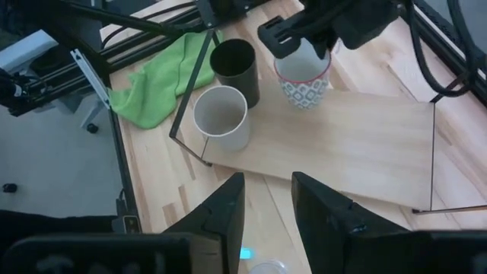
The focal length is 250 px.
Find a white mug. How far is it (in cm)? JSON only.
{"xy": [301, 69], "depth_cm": 40.1}
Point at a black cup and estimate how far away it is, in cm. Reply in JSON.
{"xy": [232, 58], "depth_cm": 44.2}
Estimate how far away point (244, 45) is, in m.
0.415
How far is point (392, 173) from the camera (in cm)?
42.1
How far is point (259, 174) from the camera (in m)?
0.505
